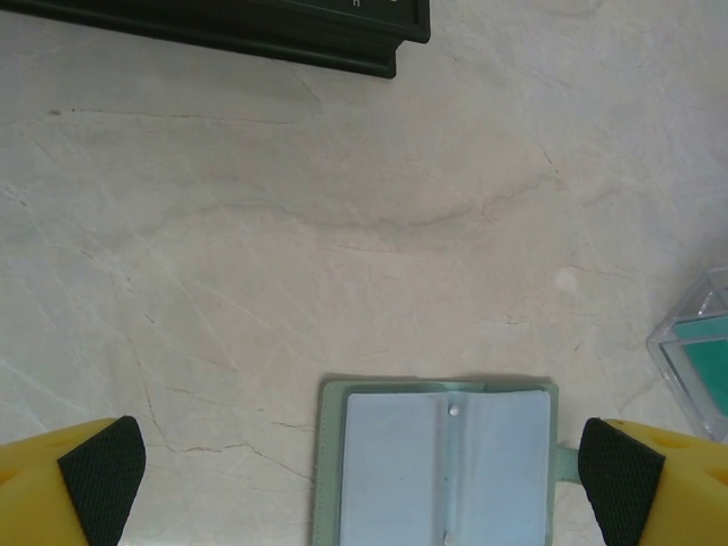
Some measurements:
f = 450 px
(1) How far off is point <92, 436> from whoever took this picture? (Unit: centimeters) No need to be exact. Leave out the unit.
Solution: 8
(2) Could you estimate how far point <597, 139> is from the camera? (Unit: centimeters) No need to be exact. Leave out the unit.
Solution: 32
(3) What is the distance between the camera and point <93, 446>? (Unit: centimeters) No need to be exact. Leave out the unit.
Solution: 8
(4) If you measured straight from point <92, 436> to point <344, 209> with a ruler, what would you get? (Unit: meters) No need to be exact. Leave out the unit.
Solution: 0.18
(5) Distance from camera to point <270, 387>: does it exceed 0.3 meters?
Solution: No.
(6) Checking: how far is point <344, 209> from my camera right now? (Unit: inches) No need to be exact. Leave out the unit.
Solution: 10
